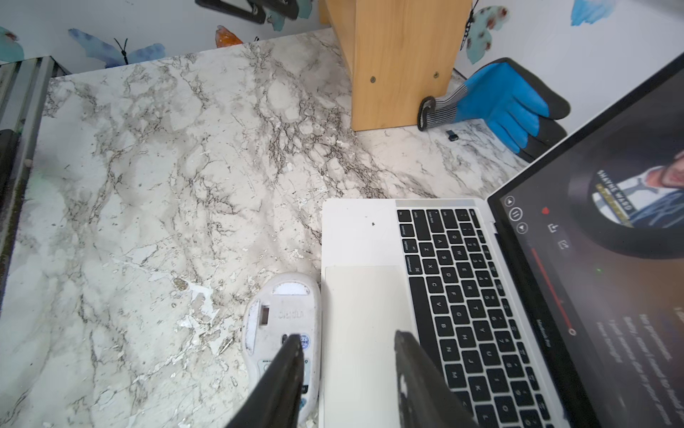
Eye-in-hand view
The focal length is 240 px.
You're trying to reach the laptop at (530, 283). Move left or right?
Looks like right.
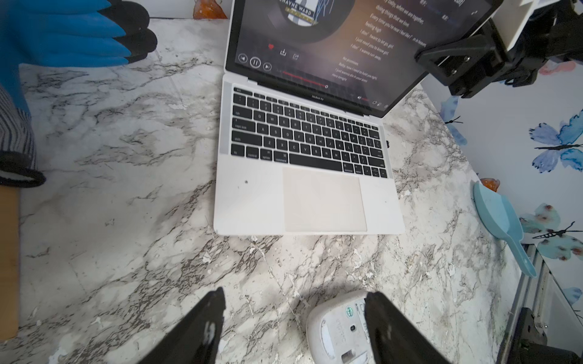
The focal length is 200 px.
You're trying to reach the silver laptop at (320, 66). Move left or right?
Looks like right.
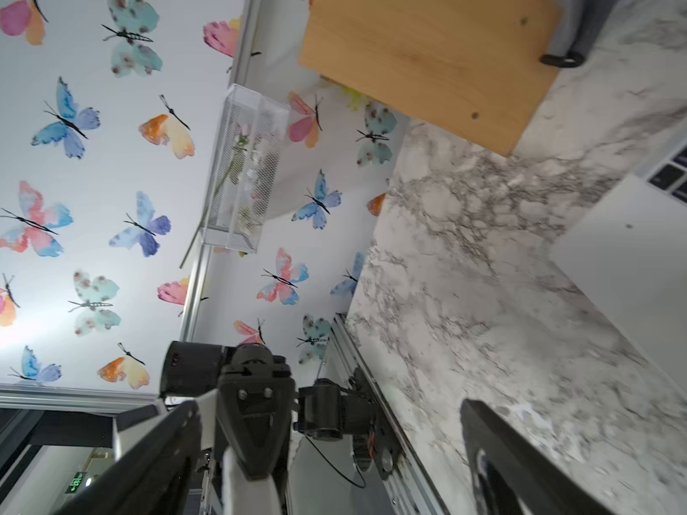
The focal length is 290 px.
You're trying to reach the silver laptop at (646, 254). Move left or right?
Looks like right.
